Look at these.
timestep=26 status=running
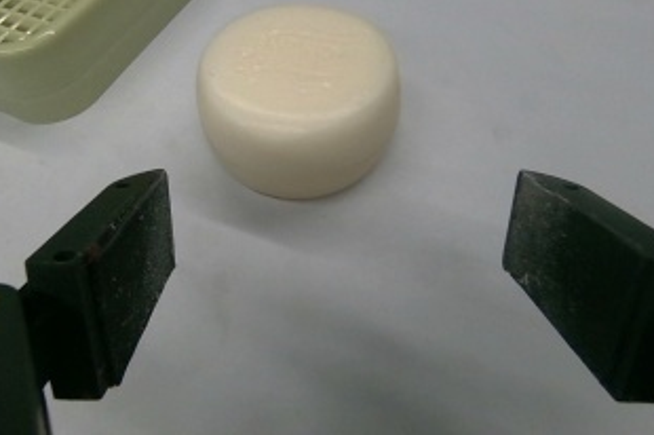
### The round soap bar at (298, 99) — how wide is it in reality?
6.2 cm

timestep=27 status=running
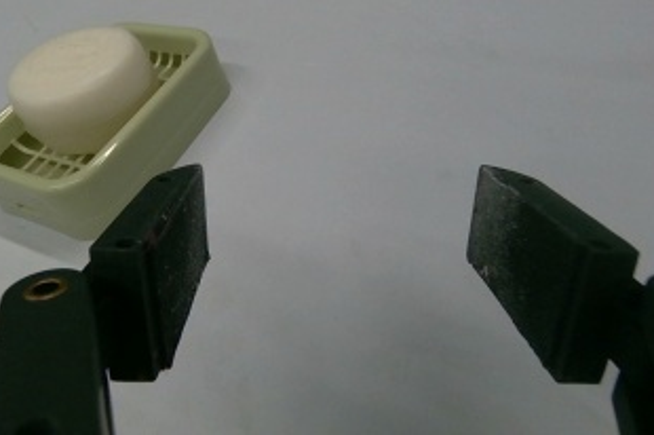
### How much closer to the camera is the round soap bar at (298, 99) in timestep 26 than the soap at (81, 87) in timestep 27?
6.4 cm

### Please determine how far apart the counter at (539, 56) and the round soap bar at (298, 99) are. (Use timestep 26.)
12.2 cm

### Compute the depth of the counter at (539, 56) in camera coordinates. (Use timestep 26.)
19.3 cm

